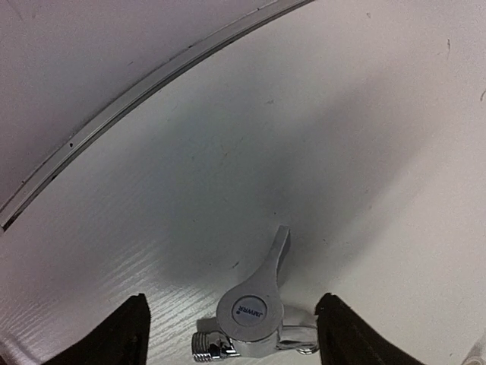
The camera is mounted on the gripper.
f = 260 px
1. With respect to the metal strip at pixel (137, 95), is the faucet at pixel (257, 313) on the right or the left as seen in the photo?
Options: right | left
right
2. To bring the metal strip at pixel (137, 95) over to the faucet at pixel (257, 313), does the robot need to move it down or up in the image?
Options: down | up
down
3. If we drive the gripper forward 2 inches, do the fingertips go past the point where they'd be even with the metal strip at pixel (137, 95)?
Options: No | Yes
No
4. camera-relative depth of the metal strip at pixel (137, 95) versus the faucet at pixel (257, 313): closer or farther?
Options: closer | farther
farther
